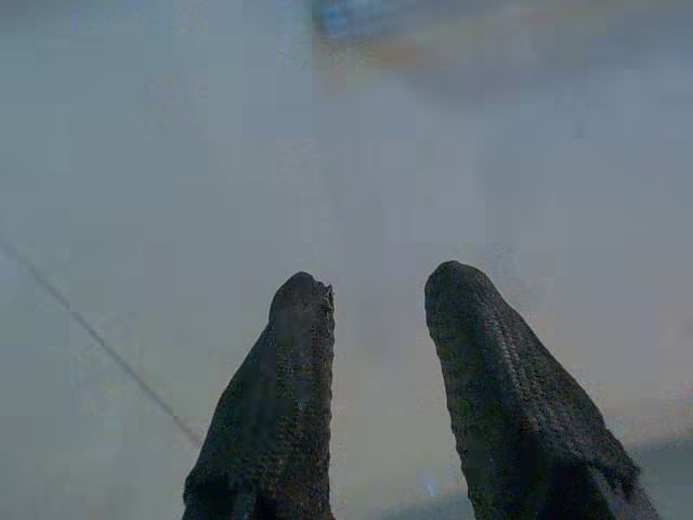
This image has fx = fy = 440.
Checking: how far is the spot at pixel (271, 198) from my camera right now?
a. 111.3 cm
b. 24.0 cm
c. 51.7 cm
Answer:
b
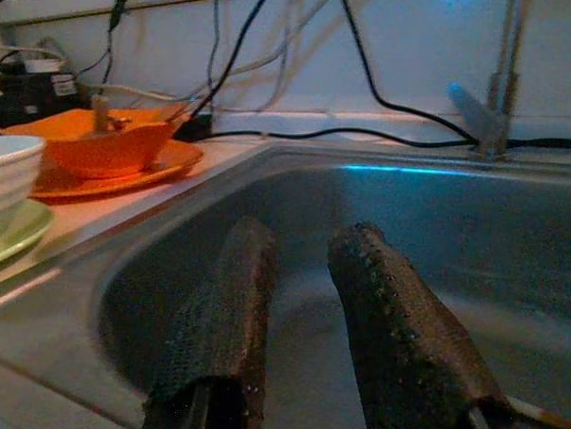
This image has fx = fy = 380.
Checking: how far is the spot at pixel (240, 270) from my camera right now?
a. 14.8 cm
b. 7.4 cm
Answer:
b
